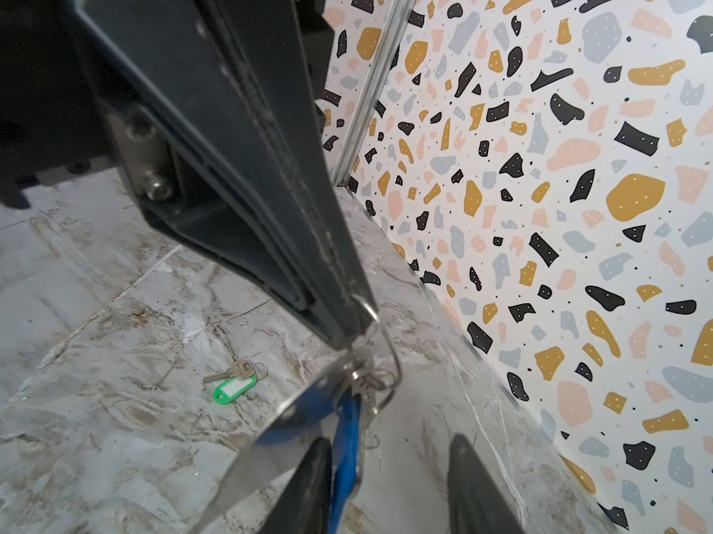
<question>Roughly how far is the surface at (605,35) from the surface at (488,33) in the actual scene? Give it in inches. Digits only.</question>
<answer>7.9</answer>
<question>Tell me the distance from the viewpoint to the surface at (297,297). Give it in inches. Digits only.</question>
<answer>3.4</answer>
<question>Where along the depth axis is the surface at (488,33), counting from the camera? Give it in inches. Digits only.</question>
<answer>22.8</answer>
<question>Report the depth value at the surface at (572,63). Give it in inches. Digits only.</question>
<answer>18.8</answer>
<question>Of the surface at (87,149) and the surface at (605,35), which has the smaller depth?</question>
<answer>surface at (87,149)</answer>
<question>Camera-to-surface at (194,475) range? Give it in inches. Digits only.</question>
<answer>12.8</answer>
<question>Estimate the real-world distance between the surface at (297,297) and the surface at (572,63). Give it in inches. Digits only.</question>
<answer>23.4</answer>
